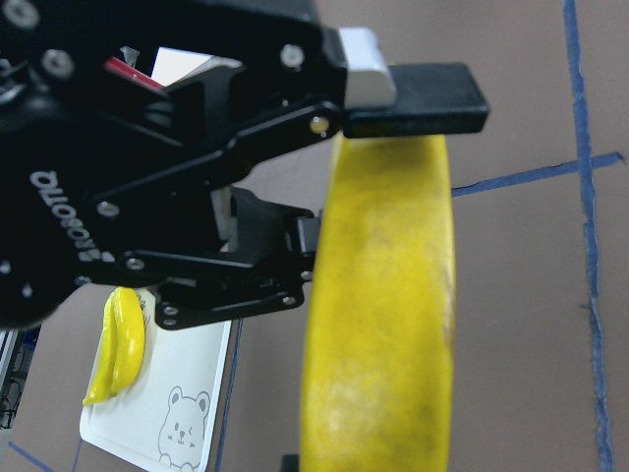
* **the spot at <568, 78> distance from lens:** 37.7 cm
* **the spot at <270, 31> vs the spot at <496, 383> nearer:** The spot at <270, 31>
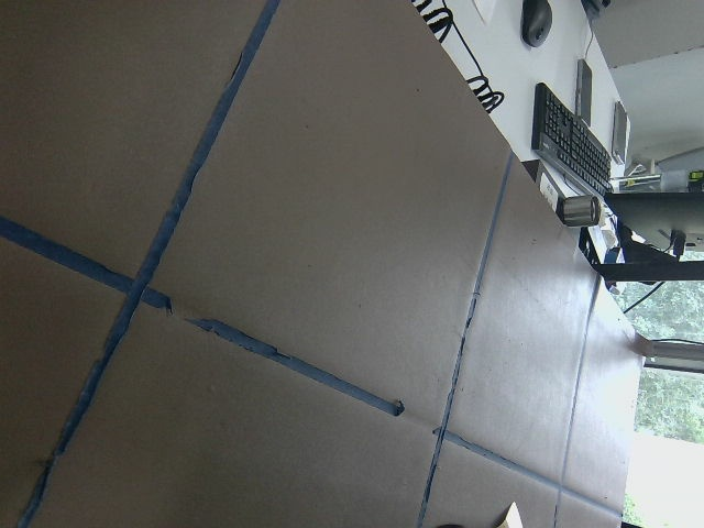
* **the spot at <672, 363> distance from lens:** 129.2 cm
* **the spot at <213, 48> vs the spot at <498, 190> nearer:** The spot at <213, 48>
